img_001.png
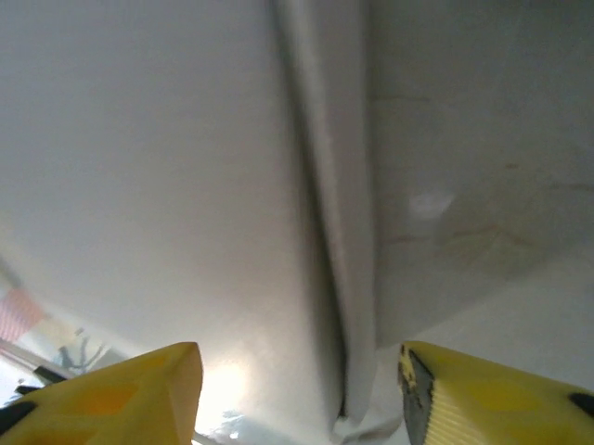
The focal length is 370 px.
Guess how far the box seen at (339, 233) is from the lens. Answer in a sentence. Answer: It's about 108 millimetres away.
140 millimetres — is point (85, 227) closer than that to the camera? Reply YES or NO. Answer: NO.
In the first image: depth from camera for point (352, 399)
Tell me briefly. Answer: Around 165 millimetres.
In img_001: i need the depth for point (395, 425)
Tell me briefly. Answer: 166 millimetres from the camera.
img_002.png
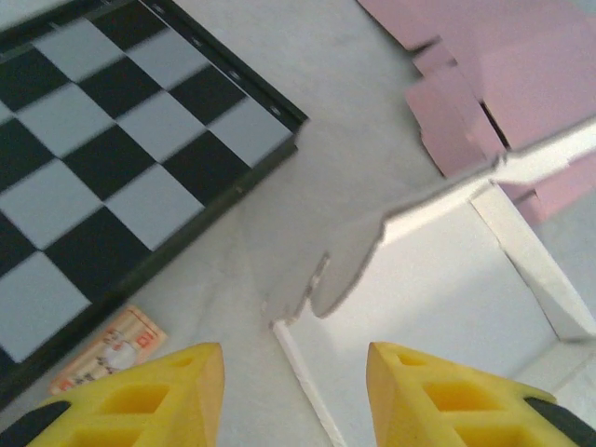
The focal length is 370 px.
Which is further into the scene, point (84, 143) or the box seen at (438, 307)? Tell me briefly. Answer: The box seen at (438, 307).
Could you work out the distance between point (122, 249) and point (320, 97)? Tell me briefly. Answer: Approximately 208 millimetres.
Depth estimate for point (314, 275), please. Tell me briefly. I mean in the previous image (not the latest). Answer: Roughly 125 millimetres.
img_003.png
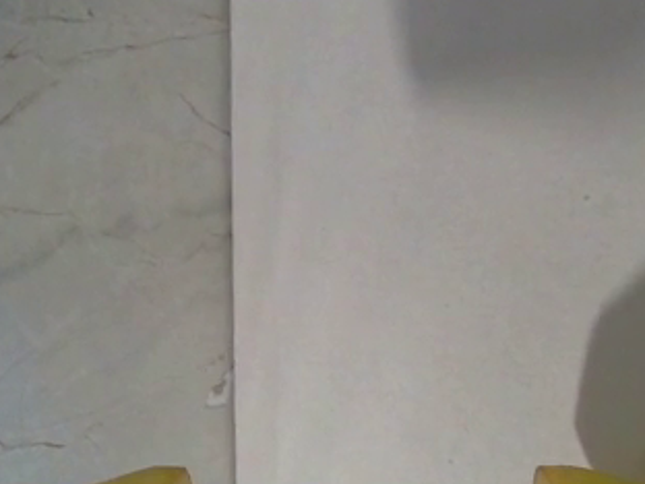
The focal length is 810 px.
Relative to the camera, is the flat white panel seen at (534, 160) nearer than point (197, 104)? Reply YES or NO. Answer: YES.
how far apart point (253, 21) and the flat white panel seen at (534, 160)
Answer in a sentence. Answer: The distance is about 82 millimetres.
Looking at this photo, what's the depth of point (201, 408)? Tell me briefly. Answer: 193 millimetres from the camera.
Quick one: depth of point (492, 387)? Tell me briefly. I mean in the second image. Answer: Depth: 67 millimetres.
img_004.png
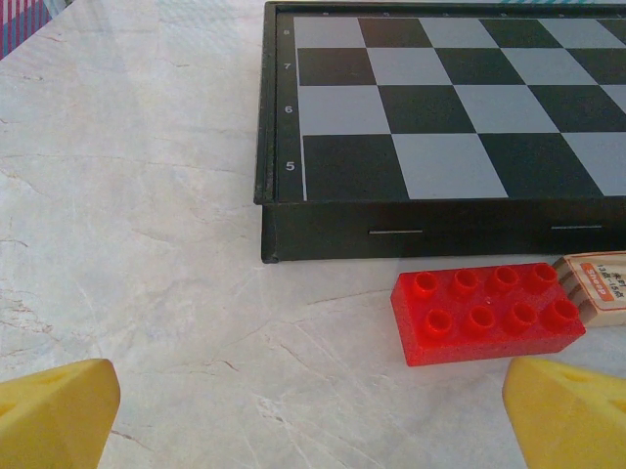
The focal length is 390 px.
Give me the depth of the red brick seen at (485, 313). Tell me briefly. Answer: Depth: 138 millimetres.
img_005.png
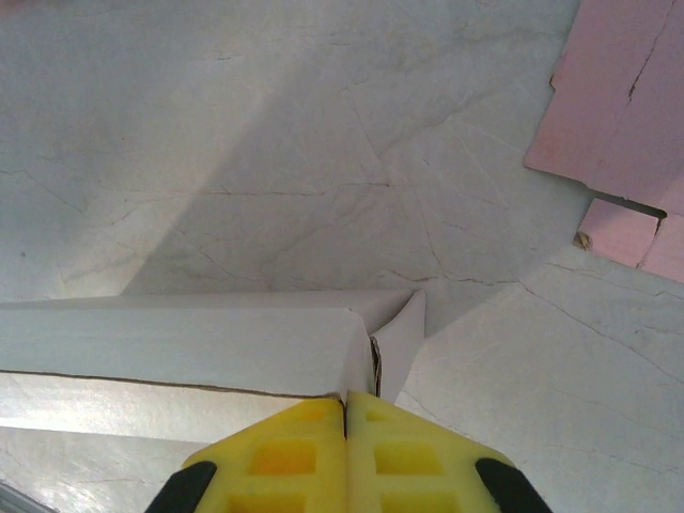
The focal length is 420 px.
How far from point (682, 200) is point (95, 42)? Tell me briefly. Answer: 347 millimetres
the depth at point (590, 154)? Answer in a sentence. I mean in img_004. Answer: It's about 167 millimetres away.
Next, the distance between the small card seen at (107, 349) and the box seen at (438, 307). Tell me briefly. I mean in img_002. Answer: Roughly 220 millimetres.
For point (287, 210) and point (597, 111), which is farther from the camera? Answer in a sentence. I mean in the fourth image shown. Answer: The farther one is point (597, 111).
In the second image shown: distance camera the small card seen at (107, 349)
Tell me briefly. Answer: Around 204 millimetres.
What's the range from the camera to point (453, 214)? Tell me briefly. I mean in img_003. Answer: About 114 millimetres.
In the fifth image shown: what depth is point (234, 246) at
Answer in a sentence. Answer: I'd estimate 252 millimetres.
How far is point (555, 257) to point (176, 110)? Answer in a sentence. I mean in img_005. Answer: I get 232 millimetres.
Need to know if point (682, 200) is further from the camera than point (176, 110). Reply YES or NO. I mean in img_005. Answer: NO.
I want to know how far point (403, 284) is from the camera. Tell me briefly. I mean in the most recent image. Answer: About 225 millimetres.
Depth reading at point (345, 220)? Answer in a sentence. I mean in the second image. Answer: It's about 279 millimetres away.
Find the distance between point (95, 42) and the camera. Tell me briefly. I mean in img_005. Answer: Around 276 millimetres.
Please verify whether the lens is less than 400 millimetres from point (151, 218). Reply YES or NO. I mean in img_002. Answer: YES.
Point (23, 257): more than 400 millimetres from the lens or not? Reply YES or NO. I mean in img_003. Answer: NO.
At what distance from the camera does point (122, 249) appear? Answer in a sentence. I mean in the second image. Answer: The camera is 200 millimetres from point (122, 249).
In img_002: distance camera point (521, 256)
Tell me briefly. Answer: Close to 290 millimetres.
